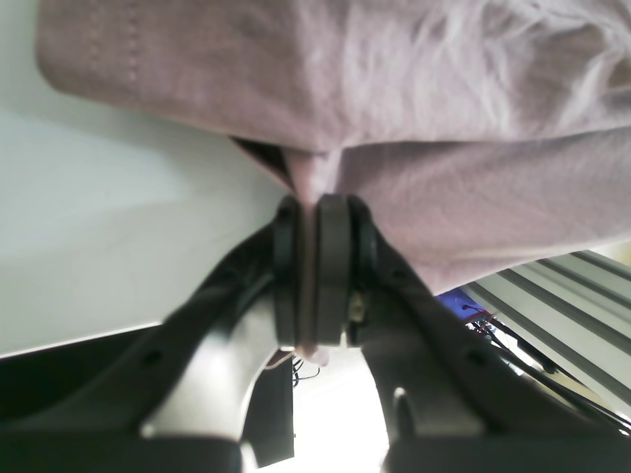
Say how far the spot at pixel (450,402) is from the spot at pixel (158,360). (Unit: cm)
Roughly 5.0 cm
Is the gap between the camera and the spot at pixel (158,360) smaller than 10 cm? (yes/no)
Yes
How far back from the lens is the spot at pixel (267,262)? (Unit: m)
Roughly 0.093 m
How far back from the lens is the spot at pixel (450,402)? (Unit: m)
Roughly 0.059 m
